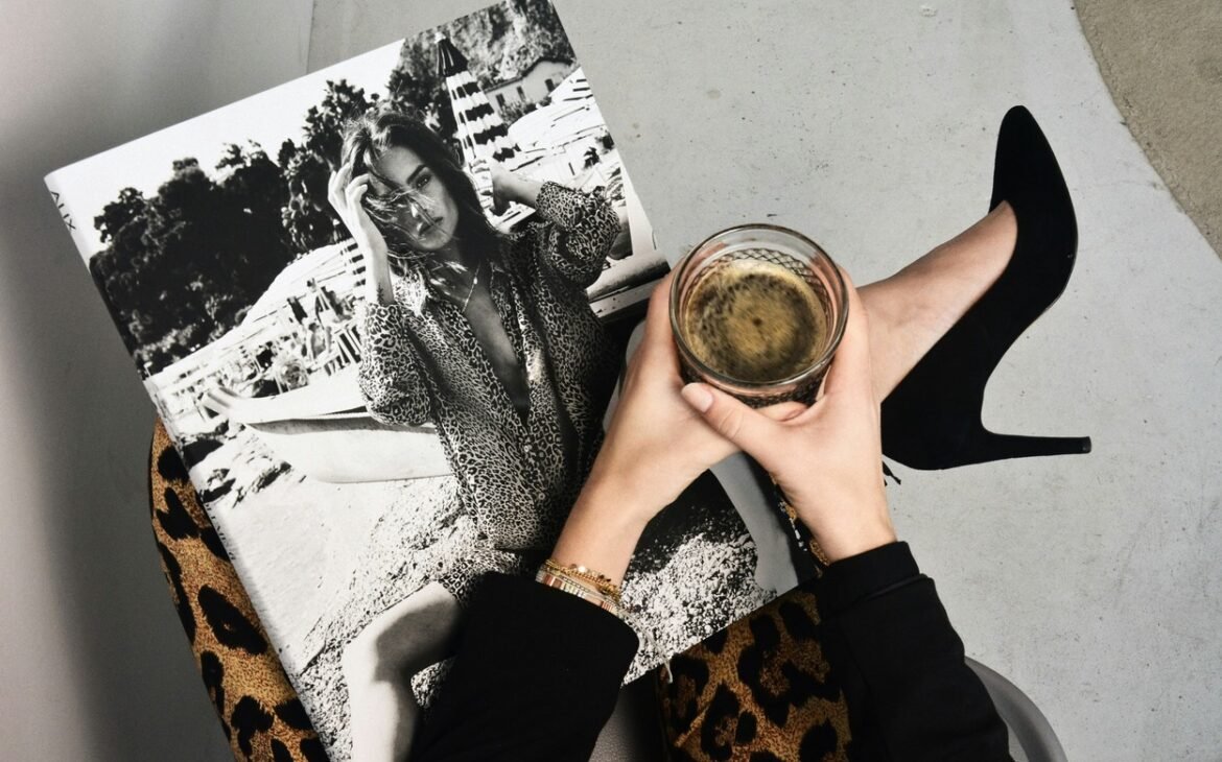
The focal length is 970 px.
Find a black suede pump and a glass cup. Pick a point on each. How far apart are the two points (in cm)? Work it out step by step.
Black suede pump: at (990, 322), depth ≈ 61.0 cm
Glass cup: at (757, 314), depth ≈ 44.6 cm
Difference across the image ≈ 17.2 cm
Depth difference = 61.0 - 44.6 = 16.4 cm
Straight-line distance = sqrt(difference across the image^2 + depth difference^2) = sqrt(17.2^2 + 16.4^2) = 23.8 cm
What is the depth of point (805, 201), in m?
0.798
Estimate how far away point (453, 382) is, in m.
0.472
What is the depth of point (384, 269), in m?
0.469
